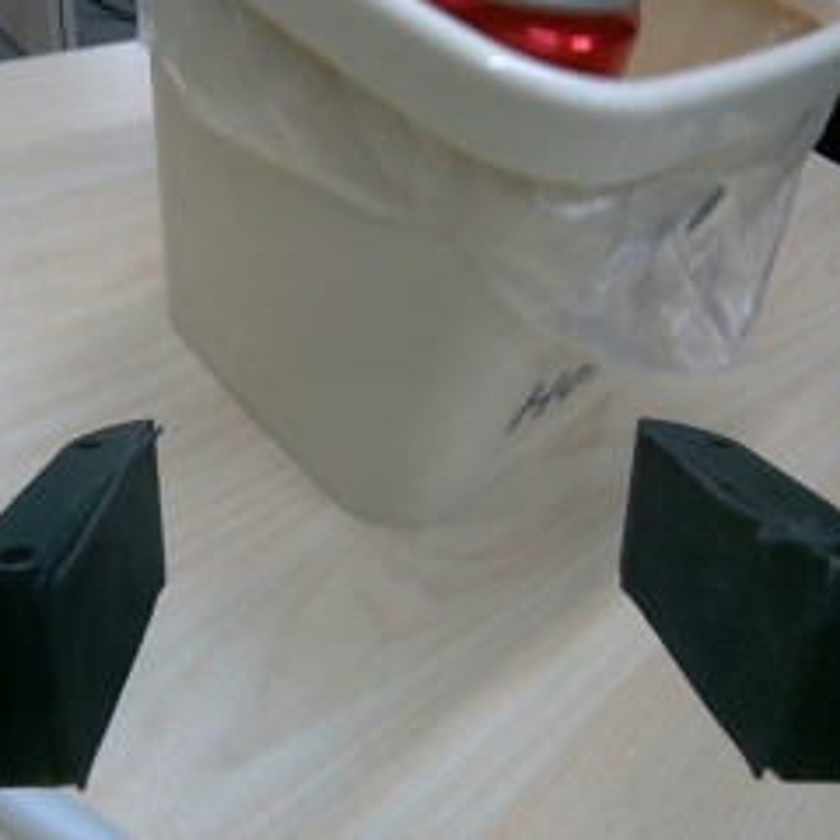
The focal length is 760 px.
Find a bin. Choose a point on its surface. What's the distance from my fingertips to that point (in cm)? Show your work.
Where the fingertips would meet: at (404, 471), depth ≈ 11.4 cm
Bin: at (470, 222), depth ≈ 15.0 cm
Forward = object depth - fingertip depth = 15.0 - 11.4 = 3.6 cm
Right of the fingertips ≈ 1.6 cm
Down from the fingertips ≈ -4.7 cm
Straight-line distance = sqrt(forward^2 + right^2 + down^2) = sqrt(3.6^2 + 1.6^2 + (-4.7)^2) = 6.1 cm
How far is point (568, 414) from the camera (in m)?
0.269
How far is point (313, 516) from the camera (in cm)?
24.4
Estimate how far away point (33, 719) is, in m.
0.069
